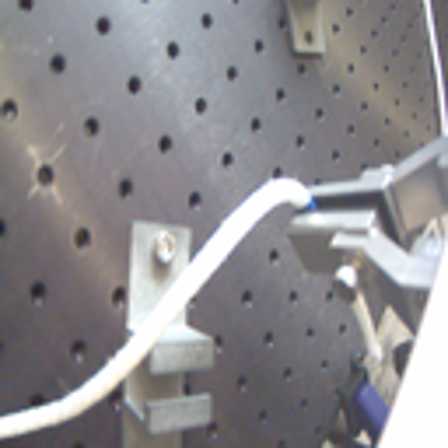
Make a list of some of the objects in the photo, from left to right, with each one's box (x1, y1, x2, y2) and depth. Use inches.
silver metal bracket: [122, 224, 214, 448]; 5.1 in
silver metal bracket: [287, 0, 326, 56]; 8.5 in
blue plastic part: [354, 382, 388, 441]; 9.2 in

